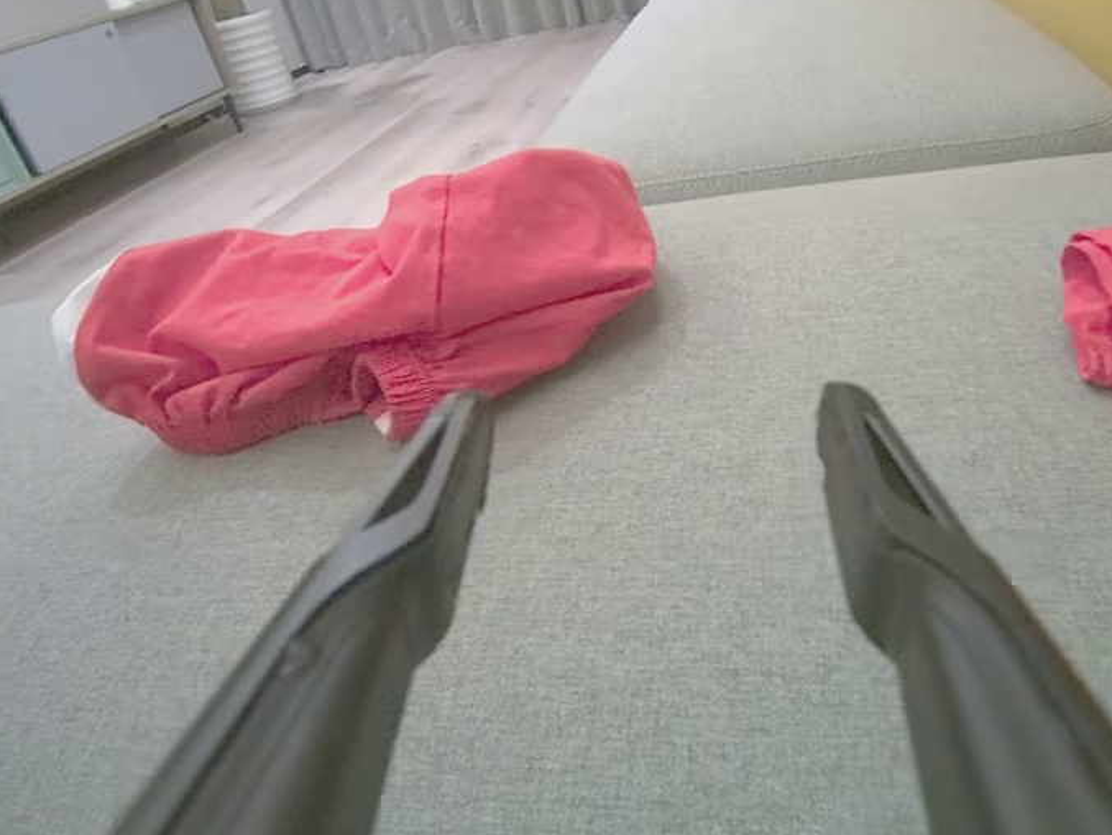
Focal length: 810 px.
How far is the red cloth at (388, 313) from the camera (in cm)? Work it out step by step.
Real size ≈ 23.8 cm
Edges: (87, 389), (654, 247)
Size in pixels = √((654 - 87)² + (389 - 247)²) = 585 px
Depth = focal length · real size / size in pixels = 810 · 23.8 / 585 = 33.0 cm
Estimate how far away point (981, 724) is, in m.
0.065
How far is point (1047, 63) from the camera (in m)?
0.714
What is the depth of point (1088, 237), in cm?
30.9
